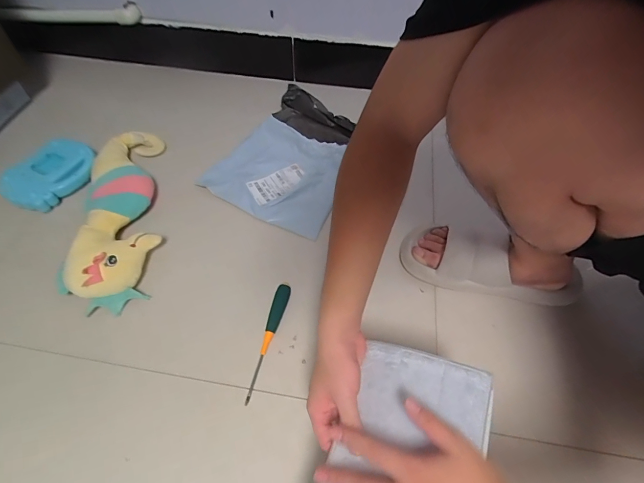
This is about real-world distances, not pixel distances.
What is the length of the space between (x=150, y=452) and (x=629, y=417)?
2.243 ft

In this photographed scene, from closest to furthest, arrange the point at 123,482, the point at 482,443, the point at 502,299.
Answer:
the point at 482,443
the point at 123,482
the point at 502,299

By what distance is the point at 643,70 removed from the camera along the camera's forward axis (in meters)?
0.17

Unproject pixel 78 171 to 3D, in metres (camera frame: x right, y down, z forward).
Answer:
(-0.521, -0.149, 0.731)

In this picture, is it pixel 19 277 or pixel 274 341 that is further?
pixel 19 277

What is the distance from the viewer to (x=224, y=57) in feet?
3.69

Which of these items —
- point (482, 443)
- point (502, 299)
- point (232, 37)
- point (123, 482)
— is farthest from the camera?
point (232, 37)

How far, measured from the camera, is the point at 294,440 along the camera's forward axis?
1.570 ft

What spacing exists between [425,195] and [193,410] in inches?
22.36

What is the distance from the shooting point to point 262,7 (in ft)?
3.04

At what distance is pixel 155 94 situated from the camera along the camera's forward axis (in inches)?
40.76

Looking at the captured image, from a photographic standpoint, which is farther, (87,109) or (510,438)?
(87,109)

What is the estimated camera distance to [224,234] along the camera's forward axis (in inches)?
27.24

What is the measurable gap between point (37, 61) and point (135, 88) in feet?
0.96

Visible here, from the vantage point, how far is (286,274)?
69.9 cm

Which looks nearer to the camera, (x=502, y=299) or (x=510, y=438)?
(x=510, y=438)

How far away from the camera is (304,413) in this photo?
0.49 meters

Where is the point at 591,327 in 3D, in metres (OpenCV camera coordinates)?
(0.440, 0.141, 0.557)

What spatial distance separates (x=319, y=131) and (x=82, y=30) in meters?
0.78

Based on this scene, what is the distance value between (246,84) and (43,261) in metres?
0.72

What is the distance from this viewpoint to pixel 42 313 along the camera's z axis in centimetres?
57.1

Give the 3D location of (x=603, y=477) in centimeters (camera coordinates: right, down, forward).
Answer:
(38.7, 32.5, 47.0)

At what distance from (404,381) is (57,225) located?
2.317 ft
